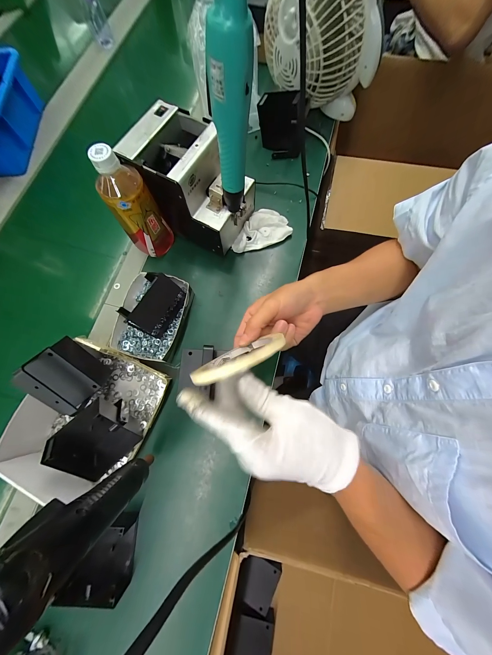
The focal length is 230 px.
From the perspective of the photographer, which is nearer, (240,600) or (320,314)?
(320,314)

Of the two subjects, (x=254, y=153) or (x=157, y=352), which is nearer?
(x=157, y=352)

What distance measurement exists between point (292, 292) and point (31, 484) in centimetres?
41.8

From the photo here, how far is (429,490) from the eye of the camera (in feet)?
0.663

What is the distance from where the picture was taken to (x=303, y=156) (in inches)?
19.77

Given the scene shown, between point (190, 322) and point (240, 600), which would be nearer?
point (190, 322)

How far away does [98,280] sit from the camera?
32.89 inches

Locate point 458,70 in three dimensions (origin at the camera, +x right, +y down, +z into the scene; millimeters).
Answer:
(558, -678, 597)

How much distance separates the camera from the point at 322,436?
0.600ft

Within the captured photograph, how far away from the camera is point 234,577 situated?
0.317m

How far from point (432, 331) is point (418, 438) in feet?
0.386

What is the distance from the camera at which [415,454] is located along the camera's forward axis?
22.7cm

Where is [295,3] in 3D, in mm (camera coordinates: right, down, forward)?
(81, -531, 372)

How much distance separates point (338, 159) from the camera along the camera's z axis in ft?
1.741

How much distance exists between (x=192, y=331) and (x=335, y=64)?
556 millimetres

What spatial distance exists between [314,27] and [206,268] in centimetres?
44.1

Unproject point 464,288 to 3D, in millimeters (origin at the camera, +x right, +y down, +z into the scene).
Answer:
(216, -39, 225)

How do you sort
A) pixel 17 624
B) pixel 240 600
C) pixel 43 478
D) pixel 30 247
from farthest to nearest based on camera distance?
pixel 30 247 → pixel 240 600 → pixel 43 478 → pixel 17 624

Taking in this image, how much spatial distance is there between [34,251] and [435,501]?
934 mm

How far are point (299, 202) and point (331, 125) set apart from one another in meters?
0.228

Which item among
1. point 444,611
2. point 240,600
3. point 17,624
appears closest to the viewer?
point 17,624

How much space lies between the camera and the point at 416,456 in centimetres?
22.6

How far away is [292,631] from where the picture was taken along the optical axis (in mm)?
523
